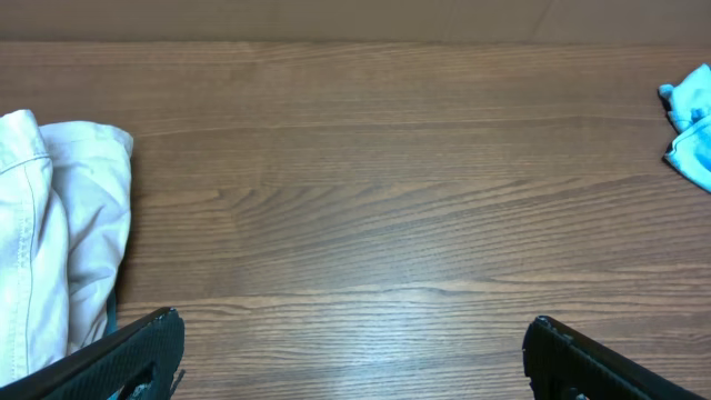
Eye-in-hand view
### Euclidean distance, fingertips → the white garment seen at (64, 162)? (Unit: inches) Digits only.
14.7

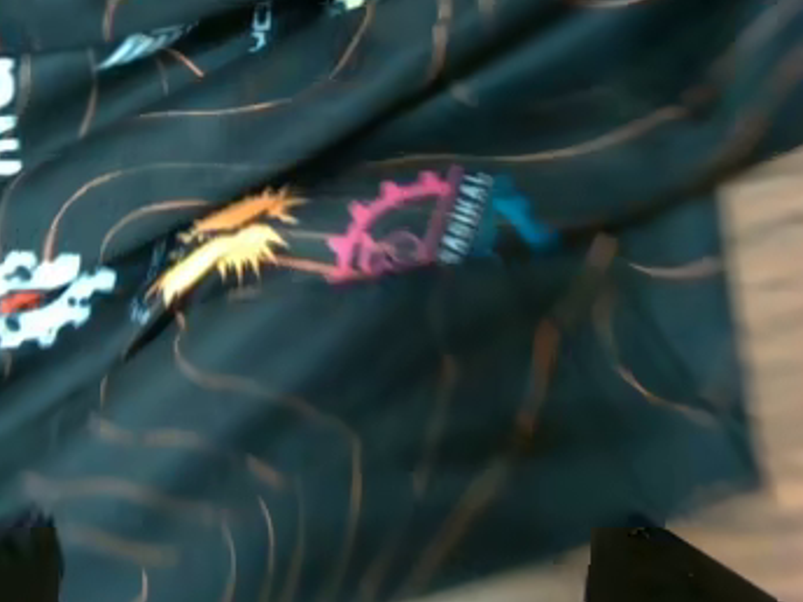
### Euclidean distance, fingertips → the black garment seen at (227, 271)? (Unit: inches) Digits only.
3.6

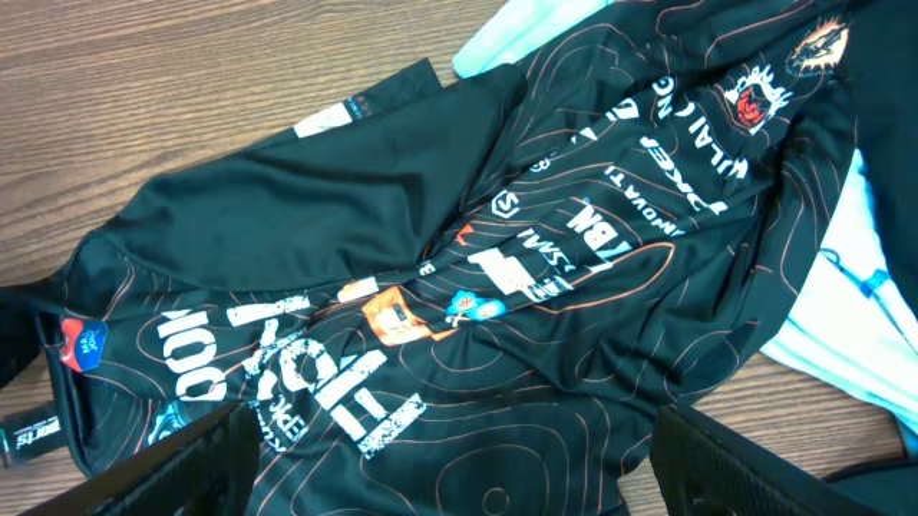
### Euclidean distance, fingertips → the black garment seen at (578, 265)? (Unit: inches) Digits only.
7.9

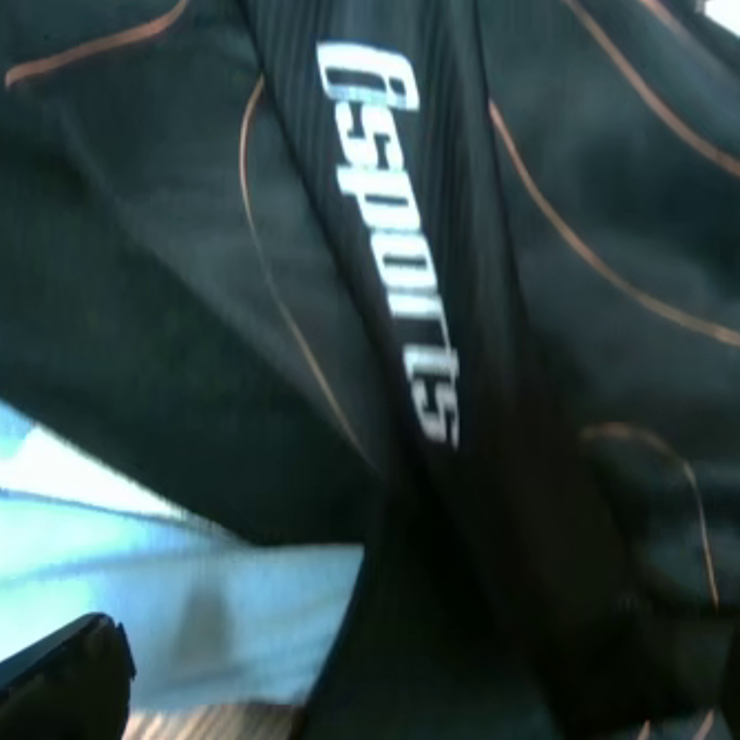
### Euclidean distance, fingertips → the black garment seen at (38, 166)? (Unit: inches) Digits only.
4.2

